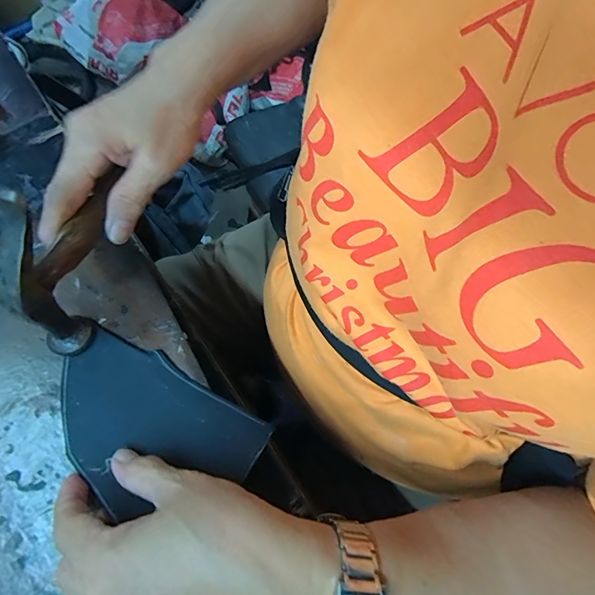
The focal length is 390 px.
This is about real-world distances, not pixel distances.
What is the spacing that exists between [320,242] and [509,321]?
11.1cm

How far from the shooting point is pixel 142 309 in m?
0.284

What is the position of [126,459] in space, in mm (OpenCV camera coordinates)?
(-99, 94, 226)

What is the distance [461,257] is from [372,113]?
7.9cm

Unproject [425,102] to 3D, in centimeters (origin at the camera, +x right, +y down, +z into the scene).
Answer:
(5.3, -8.1, 16.4)

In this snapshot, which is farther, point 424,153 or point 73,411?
point 73,411

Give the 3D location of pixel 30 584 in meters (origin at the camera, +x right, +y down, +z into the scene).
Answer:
(-0.149, 0.160, 0.217)

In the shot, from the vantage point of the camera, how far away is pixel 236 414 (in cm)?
25.1

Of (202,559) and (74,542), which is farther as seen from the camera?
(74,542)

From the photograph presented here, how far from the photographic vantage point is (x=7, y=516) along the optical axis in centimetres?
23.1

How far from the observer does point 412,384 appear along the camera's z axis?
22.1 centimetres

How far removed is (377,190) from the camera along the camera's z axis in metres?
0.193

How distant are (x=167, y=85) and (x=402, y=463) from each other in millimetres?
309

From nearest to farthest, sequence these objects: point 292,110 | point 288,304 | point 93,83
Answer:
point 288,304
point 292,110
point 93,83

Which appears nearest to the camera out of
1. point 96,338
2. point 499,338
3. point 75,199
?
point 499,338

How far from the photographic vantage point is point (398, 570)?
0.175 metres

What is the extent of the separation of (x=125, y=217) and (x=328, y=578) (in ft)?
0.772

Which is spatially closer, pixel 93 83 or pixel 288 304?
pixel 288 304

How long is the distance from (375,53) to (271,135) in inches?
21.34

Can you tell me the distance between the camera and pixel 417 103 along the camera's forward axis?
166 mm

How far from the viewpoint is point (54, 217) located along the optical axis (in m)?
0.240

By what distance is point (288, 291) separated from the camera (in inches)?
13.33
